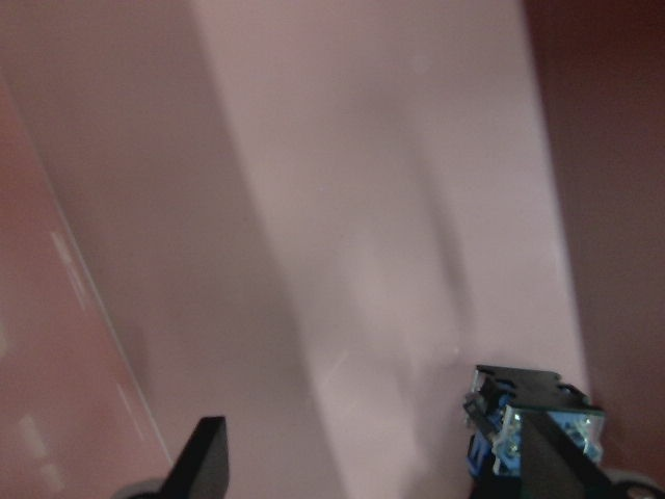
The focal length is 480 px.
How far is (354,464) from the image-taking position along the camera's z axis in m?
0.18

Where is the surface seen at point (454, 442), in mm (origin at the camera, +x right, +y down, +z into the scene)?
(46, 73, 183)

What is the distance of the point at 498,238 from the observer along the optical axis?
6.51 inches

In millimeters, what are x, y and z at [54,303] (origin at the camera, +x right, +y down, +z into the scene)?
(-84, 16, 145)

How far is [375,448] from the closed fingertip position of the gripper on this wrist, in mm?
28

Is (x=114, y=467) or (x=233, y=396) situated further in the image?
(x=233, y=396)

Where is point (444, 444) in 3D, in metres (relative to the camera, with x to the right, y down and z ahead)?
(0.042, 0.073, 0.183)

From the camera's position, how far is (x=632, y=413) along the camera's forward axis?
18.7 cm

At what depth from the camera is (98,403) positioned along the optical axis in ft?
0.50

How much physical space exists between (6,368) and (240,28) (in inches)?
4.47

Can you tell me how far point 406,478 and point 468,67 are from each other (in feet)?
0.49

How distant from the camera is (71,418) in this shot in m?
0.14

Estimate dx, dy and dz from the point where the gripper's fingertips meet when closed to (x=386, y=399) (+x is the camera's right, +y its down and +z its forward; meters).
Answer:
(0.007, -0.003, 0.017)

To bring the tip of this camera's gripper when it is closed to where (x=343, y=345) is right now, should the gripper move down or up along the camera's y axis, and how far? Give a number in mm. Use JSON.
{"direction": "up", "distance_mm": 24}

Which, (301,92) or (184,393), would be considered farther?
(184,393)

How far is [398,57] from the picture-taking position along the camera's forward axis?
0.15 metres

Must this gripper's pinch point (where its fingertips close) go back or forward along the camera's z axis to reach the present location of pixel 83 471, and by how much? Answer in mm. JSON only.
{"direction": "back", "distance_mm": 22}

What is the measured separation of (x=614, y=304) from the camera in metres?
0.17

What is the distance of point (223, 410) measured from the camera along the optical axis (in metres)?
0.17

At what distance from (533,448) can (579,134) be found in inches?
3.93

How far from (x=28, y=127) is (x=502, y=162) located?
0.15 m

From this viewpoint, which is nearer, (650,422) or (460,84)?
(460,84)

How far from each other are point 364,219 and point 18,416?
11.1 cm

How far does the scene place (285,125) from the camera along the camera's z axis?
152 mm

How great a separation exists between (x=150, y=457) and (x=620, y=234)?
0.18 meters
